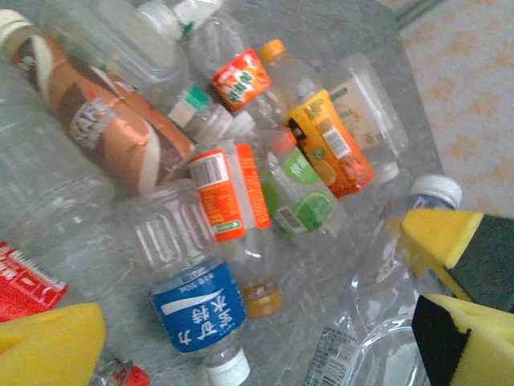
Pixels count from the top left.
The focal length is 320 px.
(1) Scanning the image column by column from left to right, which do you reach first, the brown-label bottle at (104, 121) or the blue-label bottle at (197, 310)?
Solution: the brown-label bottle
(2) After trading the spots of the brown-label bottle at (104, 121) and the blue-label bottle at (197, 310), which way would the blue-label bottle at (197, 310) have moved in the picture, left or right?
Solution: left
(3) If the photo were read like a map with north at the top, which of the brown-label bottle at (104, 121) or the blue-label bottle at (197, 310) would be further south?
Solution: the blue-label bottle
